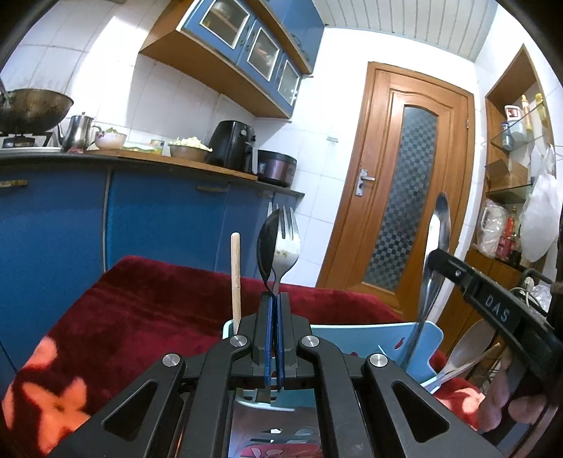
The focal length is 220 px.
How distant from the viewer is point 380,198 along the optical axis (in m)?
1.26

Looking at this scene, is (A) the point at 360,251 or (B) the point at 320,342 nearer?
(B) the point at 320,342

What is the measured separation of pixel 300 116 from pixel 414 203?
0.99 meters

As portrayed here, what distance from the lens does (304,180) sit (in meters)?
1.45

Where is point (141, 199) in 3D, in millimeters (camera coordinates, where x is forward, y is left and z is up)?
(465, 339, 104)

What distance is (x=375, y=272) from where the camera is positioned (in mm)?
1336

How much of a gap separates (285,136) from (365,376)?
1.61 metres

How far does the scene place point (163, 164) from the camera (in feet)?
1.56

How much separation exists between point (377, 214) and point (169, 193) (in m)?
1.20

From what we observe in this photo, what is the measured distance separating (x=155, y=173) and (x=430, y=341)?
622 mm

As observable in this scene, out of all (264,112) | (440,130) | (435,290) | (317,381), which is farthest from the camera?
(264,112)

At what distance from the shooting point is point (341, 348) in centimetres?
14.5

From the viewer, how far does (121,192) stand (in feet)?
1.33

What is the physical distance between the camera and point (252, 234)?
1059 millimetres

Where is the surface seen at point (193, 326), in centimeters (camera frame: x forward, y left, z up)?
(24.5, 10.4, -10.6)

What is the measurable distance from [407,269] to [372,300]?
1025 mm

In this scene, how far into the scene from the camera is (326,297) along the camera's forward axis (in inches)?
16.48

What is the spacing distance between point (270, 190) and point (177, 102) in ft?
2.32

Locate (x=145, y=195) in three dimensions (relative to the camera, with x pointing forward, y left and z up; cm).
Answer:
(46.9, 33.2, 11.6)

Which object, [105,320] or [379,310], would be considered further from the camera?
[379,310]

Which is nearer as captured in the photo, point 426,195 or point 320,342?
point 320,342

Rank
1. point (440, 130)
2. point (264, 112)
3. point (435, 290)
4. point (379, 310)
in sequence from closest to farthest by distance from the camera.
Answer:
point (435, 290) → point (379, 310) → point (440, 130) → point (264, 112)

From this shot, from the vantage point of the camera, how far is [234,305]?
0.12 meters
